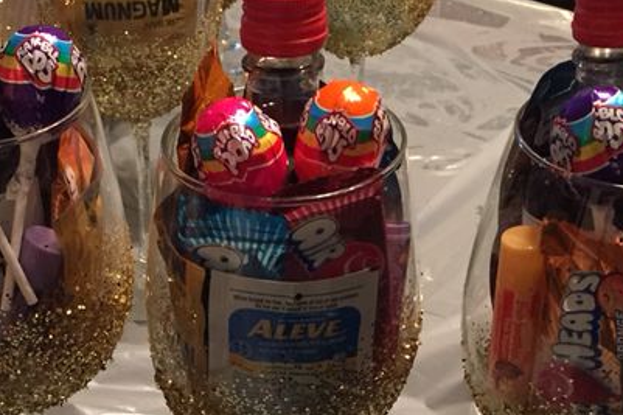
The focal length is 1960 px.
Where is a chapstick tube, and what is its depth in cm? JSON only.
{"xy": [516, 310], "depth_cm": 60.4}
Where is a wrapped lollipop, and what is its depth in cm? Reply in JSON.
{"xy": [33, 106], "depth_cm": 60.9}
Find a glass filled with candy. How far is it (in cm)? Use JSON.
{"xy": [6, 283], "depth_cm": 61.8}
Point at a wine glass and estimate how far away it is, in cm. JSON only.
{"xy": [283, 386], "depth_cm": 60.3}
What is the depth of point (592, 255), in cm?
57.9
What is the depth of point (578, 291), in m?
0.583
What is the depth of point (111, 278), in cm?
65.1
